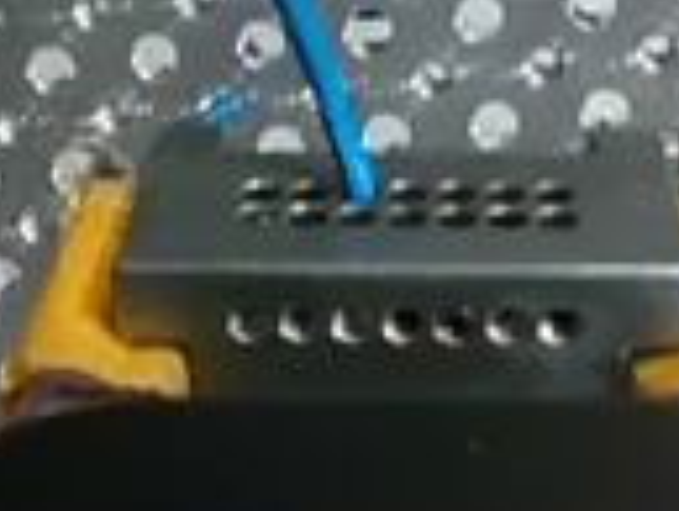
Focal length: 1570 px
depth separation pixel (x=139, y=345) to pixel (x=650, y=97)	16 centimeters
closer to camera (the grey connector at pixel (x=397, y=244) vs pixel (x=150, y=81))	the grey connector at pixel (x=397, y=244)
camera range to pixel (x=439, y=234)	11 centimeters
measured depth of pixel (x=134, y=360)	12 centimeters
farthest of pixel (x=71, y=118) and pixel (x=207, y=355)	pixel (x=71, y=118)
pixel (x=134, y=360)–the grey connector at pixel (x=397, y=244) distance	2 centimeters
